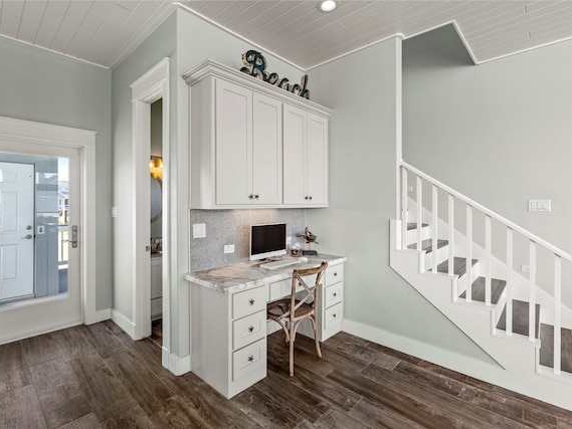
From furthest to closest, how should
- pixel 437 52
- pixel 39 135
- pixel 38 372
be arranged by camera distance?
pixel 437 52, pixel 39 135, pixel 38 372

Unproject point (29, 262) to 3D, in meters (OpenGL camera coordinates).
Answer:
(-2.66, -0.50, -3.05)

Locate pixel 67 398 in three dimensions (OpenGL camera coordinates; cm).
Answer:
(-158, -133, -213)

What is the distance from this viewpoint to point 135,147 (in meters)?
3.04

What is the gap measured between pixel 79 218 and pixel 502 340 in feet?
14.0

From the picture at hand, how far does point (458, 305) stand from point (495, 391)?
0.63 meters

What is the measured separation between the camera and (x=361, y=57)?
10.4 ft

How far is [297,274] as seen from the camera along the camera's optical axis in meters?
2.40

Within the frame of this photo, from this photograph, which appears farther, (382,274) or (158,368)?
(382,274)

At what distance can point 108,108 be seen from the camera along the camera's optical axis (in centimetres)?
348

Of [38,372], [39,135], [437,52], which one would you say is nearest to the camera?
[38,372]

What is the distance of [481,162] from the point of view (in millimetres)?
3513

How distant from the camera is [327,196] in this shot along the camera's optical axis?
345 centimetres

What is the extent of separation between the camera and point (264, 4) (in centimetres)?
244

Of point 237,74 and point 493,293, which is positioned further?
point 493,293

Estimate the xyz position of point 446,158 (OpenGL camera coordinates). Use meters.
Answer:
(2.00, 0.70, -3.75)

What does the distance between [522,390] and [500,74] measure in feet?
10.3

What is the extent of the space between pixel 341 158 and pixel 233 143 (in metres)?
1.37

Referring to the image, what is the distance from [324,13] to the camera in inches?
101

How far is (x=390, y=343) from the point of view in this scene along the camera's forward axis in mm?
2938

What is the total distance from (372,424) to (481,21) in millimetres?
3386

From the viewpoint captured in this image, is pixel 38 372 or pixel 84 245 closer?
pixel 38 372

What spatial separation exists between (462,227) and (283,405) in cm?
296
